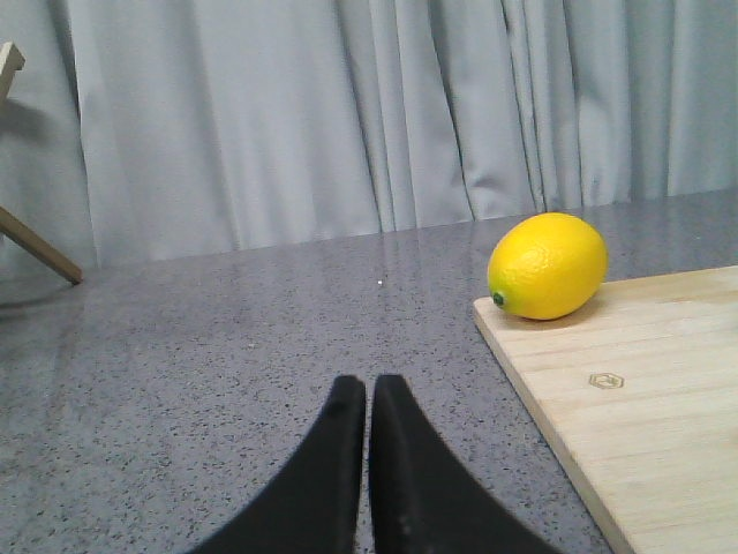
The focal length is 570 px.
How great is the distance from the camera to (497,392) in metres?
0.335

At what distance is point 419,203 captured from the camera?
733 mm

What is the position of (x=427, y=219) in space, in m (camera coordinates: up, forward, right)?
(0.044, 0.740, 0.075)

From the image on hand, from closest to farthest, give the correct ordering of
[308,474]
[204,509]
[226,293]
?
[308,474] < [204,509] < [226,293]

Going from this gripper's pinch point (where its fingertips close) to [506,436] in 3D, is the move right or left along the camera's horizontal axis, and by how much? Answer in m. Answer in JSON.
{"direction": "right", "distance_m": 0.071}

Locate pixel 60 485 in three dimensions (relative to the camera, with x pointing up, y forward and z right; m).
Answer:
(-0.121, 0.301, -0.162)

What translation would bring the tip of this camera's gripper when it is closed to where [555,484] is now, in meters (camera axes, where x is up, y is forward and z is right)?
(-0.070, 0.141, 0.084)

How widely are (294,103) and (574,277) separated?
0.454 metres

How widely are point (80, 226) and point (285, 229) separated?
0.835ft

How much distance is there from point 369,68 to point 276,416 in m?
0.492

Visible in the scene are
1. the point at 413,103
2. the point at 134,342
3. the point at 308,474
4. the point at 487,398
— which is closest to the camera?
the point at 308,474

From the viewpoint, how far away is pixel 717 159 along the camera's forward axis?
0.745 metres

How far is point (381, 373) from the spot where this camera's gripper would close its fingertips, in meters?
0.263

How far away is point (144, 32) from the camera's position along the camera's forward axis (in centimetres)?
65.9

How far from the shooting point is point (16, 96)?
675 mm

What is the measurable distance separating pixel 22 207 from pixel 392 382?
74.1cm

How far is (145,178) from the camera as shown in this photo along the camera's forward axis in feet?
2.323

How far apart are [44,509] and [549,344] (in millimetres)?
286

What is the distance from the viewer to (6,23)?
65.4cm

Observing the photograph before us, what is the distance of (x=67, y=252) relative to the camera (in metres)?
0.731

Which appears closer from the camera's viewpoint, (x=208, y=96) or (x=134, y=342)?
(x=134, y=342)

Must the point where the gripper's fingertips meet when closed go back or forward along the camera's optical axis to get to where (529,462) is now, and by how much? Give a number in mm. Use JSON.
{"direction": "forward", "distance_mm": 157}

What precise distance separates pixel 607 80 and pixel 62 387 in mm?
666

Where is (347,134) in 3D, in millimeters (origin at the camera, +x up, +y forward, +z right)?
(149, 711, -28)

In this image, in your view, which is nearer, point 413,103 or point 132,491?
point 132,491

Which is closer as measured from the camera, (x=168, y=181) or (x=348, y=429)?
(x=348, y=429)

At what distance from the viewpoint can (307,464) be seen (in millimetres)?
80
